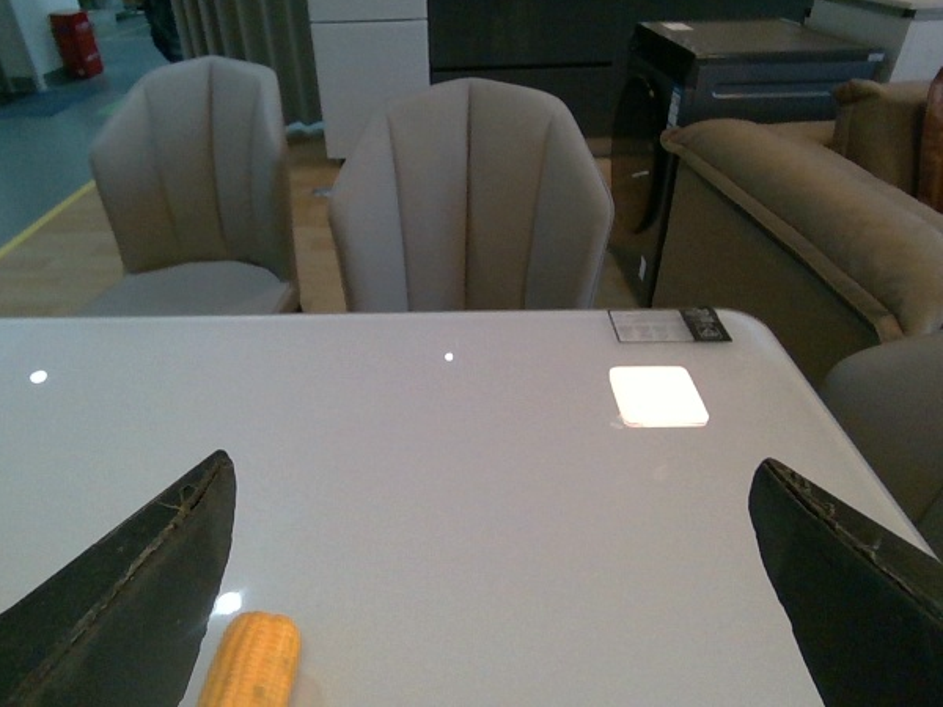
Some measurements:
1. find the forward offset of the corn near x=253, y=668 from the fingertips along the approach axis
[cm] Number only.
15.0
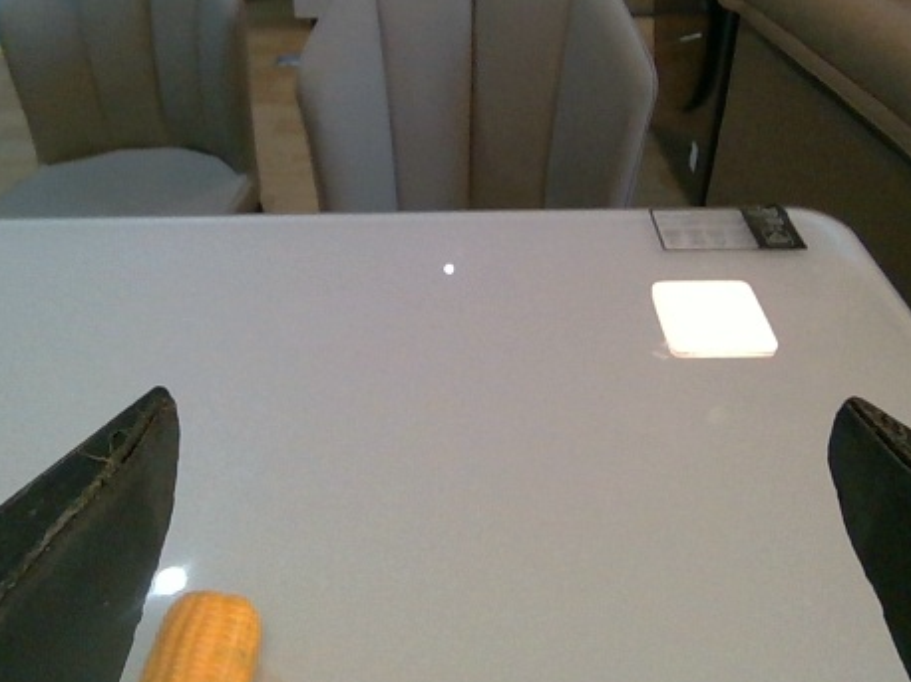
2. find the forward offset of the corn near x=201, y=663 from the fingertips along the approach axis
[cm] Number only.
15.0
